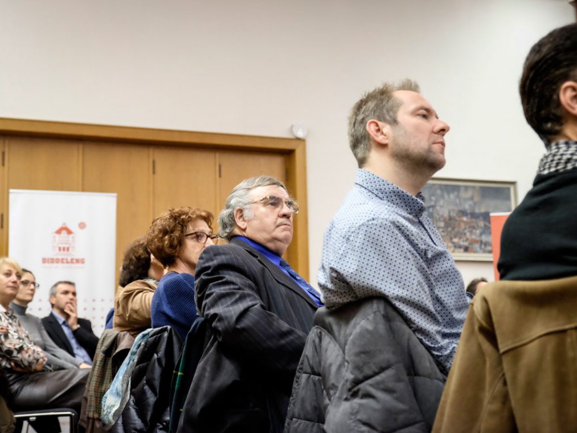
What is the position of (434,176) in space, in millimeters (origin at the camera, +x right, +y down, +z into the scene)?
(1375, -379, 6632)

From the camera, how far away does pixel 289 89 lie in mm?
6403

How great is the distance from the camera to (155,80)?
5.99 meters

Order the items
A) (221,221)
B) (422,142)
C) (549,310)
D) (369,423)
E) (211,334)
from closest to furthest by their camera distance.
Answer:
1. (549,310)
2. (369,423)
3. (422,142)
4. (211,334)
5. (221,221)

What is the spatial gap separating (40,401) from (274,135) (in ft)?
9.98

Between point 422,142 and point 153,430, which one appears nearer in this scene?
point 422,142

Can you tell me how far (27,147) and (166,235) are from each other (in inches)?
117

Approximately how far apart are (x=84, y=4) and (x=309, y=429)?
5.14m

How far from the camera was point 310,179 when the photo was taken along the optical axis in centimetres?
634

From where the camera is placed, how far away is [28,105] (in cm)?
562

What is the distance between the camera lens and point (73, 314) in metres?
5.57

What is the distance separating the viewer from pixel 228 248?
2.44 meters

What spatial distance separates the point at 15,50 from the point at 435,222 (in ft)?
13.2

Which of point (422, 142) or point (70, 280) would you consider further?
point (70, 280)

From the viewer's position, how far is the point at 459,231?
6.75 m

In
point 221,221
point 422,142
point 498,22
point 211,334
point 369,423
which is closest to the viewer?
point 369,423

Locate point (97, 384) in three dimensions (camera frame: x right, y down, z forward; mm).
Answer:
(-911, 802, 3324)

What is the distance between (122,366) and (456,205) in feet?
15.0

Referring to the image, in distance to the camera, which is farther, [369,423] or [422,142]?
[422,142]

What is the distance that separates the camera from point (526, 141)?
7145 millimetres

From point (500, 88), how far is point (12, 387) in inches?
209

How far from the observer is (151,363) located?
8.98 ft

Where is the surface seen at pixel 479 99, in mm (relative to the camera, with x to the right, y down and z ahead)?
(1906, -1160, 7012)
